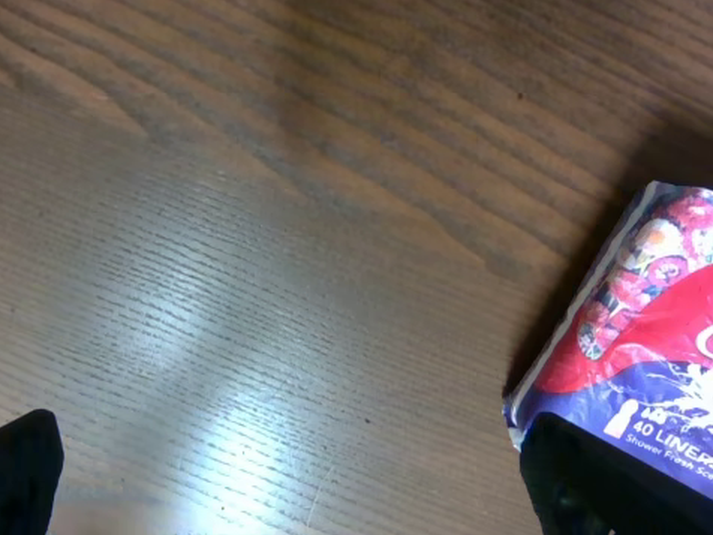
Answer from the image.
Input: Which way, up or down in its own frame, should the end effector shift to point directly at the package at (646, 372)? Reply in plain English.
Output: To aim directly at the package at (646, 372), the end effector must shift, in its own frame, down.
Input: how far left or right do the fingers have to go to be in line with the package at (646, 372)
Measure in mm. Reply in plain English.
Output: Laterally, the package at (646, 372) lies away from the gripper tips by 130 mm to the right.
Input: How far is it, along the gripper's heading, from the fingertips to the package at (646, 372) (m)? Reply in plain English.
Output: The approach-axis offset between the TCP and the package at (646, 372) is 0.068 m.
